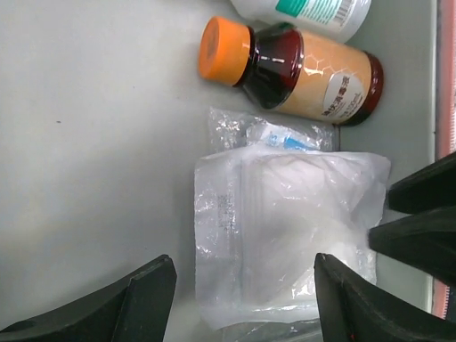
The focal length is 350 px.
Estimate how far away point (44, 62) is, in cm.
15.1
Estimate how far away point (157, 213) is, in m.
0.180
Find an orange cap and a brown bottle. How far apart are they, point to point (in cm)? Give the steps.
Orange cap: pixel (224, 44), depth ~ 15.8 cm
Brown bottle: pixel (294, 71), depth ~ 17.0 cm
Difference across the image ~ 3.4 cm
Depth difference = 17.0 - 15.8 = 1.2 cm
Total distance = sqrt(difference across the image**2 + depth difference**2) = sqrt(3.4**2 + 1.2**2) = 3.6 cm
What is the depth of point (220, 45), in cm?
15.8
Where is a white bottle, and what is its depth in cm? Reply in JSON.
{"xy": [331, 18], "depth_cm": 18.5}
